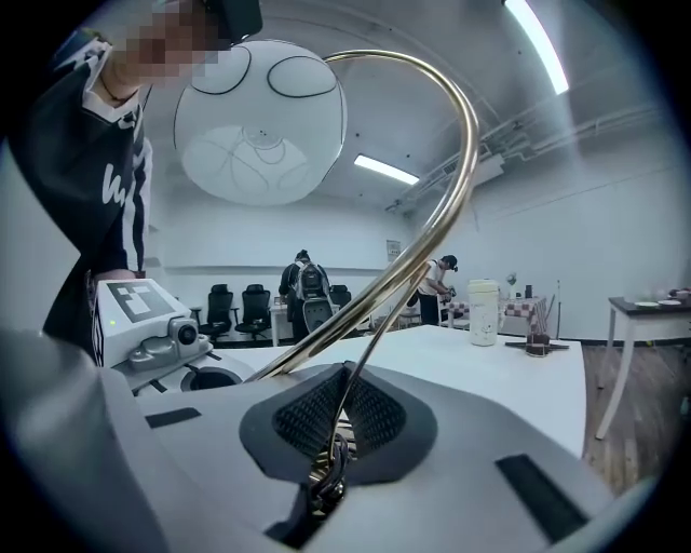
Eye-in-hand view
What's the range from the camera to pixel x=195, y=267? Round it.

I'd estimate 2.3m.

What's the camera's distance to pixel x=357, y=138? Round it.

Estimated at 2.1m.

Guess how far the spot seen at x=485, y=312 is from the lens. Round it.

That's 0.4m.

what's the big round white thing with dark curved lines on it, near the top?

It looks like a white lamp shade.

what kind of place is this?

An indoor workspace with tables and office chairs

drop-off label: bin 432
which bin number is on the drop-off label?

Bin 432

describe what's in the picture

A fisheye view from a gripper holding part of a shiny gold stem near a white table, with a person close by on the left and two more people working at the back of the room.

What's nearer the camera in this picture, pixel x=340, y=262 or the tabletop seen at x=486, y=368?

The tabletop seen at x=486, y=368, I think.

